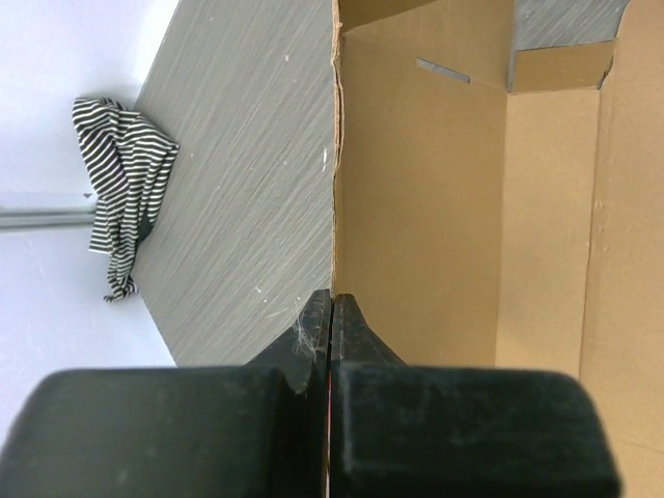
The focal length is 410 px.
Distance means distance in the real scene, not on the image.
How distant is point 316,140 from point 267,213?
0.109 meters

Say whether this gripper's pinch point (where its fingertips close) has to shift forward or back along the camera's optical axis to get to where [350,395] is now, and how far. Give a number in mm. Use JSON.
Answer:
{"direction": "back", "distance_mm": 110}

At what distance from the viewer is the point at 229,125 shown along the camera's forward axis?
50.7cm

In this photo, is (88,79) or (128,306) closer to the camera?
(88,79)

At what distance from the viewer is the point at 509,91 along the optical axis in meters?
0.315

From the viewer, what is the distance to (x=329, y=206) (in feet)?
1.410

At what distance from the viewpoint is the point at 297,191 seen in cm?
45.3

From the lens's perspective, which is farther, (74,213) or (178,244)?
(74,213)

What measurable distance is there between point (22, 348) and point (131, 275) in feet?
0.597

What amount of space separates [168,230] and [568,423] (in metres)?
0.641

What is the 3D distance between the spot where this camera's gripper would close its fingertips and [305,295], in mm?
317

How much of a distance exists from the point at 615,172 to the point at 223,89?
1.410 ft

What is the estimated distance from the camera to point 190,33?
20.93 inches

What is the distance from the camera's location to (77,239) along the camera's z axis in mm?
744

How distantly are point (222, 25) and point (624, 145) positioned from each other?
45.0cm

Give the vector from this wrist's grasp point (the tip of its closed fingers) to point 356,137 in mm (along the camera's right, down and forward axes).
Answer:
(13, -70, 40)

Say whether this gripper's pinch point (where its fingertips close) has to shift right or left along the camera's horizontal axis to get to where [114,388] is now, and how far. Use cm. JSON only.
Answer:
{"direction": "left", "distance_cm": 1.6}

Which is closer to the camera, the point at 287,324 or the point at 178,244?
the point at 287,324

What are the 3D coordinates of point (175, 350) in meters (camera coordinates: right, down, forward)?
(-0.247, 0.156, 0.638)

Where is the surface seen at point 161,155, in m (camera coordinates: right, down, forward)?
(-0.242, -0.135, 0.571)

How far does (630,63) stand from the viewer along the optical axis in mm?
265

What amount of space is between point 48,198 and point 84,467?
33.14 inches

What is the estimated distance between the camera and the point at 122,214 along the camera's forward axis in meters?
0.620

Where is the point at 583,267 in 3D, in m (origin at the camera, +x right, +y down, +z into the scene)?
(0.175, 0.011, 0.280)

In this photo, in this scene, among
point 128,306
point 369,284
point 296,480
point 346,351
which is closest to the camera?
point 296,480

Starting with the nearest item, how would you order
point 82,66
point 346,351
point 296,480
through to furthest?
point 296,480, point 346,351, point 82,66

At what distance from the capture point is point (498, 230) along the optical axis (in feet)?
1.036
